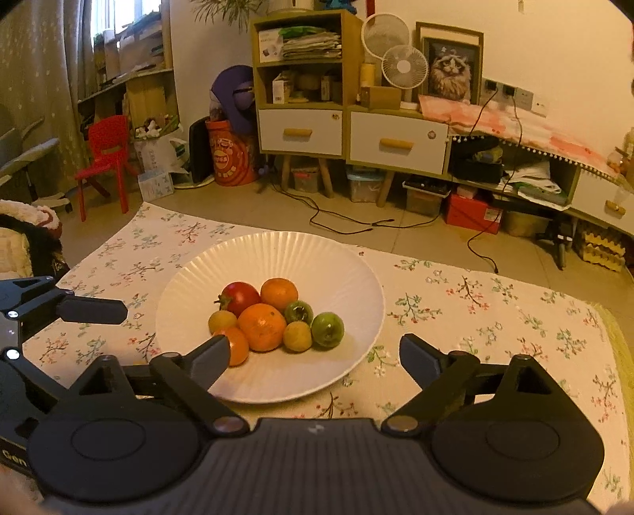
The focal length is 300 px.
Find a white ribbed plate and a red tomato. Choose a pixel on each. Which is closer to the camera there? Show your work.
White ribbed plate: pixel (325, 254), depth ≈ 32.3 cm
Red tomato: pixel (240, 297), depth ≈ 26.7 cm
Comparison: 26.7 < 32.3
Answer: red tomato
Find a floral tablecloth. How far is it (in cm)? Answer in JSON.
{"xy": [495, 317], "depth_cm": 27.4}
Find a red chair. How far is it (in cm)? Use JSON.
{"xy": [105, 159], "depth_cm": 126.3}
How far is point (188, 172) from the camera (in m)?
1.460
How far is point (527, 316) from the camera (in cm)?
27.2
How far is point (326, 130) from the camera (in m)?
1.053
